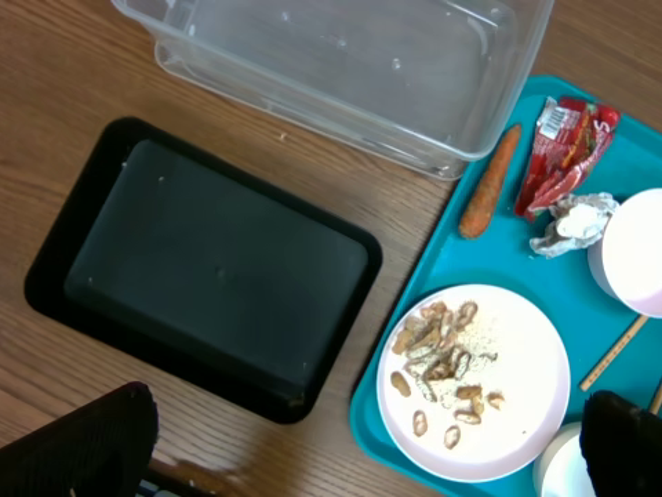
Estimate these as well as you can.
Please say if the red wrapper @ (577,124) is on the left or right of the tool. That's right.
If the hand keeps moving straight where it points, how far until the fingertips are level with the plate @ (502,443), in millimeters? 238 mm forward.
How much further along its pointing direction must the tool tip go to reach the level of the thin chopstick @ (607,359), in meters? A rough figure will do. The thin chopstick @ (607,359): 0.28 m.
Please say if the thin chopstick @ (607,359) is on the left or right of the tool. Confirmed: right.
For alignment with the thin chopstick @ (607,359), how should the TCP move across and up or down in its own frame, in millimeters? Shift 238 mm right and 225 mm down.
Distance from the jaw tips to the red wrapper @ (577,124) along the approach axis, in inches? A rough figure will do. 15 in.
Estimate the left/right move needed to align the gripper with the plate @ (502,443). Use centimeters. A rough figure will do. 13 cm right, roughly.
